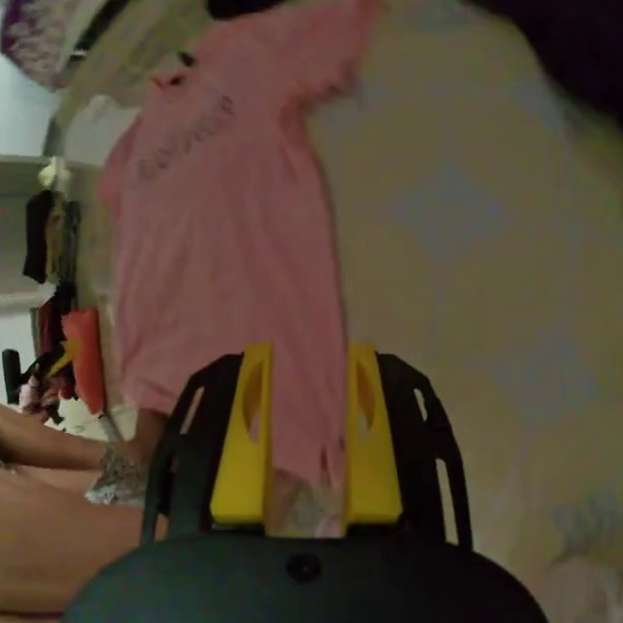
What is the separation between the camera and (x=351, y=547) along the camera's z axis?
0.042 metres

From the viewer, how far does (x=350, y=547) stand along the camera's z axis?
4.2 cm

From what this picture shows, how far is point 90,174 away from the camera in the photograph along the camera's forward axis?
831mm

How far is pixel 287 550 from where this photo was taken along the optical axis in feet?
0.135

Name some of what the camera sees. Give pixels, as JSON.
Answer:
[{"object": "bed", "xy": [510, 255]}, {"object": "pink short sleeve", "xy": [228, 255]}]
